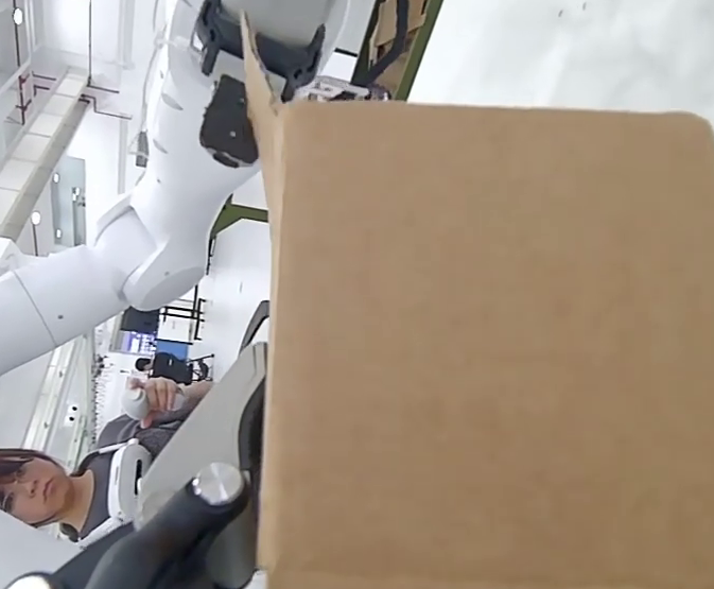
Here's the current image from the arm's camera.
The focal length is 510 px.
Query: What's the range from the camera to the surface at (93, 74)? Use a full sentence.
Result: The distance from the camera to the surface at (93, 74) is 644.7 cm.
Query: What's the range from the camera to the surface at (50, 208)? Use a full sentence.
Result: The distance from the camera to the surface at (50, 208) is 571.3 cm.
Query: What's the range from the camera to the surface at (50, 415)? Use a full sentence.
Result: The distance from the camera to the surface at (50, 415) is 481.7 cm.
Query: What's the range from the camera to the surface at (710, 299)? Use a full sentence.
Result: The distance from the camera to the surface at (710, 299) is 7.5 cm.
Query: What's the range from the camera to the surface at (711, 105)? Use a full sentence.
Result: The distance from the camera to the surface at (711, 105) is 24.7 cm.
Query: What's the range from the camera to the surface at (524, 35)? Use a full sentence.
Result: The distance from the camera to the surface at (524, 35) is 38.7 cm.
